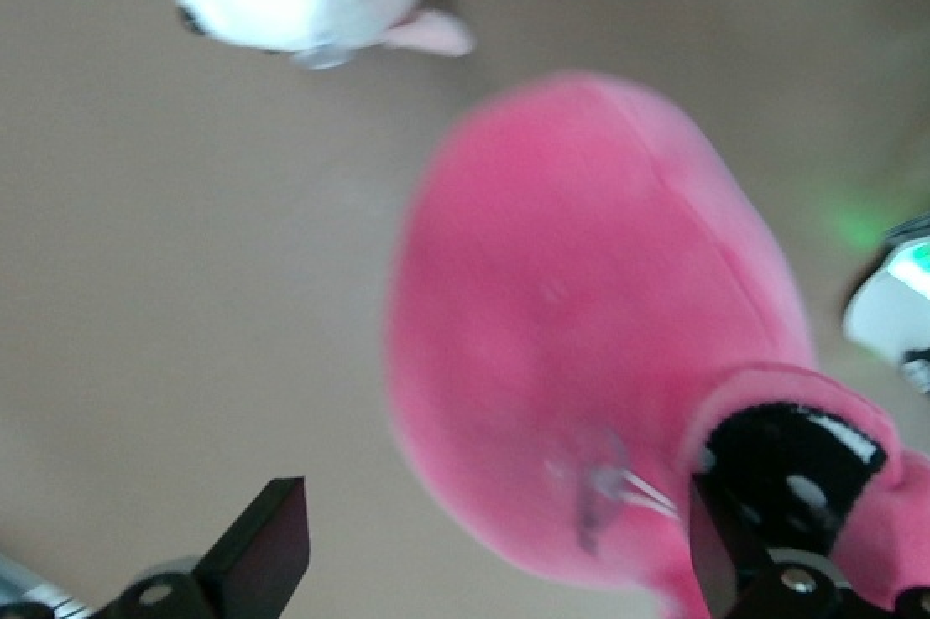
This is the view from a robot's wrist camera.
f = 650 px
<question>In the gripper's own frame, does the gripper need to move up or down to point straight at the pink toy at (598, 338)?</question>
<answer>up</answer>
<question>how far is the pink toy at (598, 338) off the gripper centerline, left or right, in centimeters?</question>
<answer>right: 2.6 cm</answer>
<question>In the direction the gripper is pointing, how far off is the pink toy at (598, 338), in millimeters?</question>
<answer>approximately 12 mm</answer>
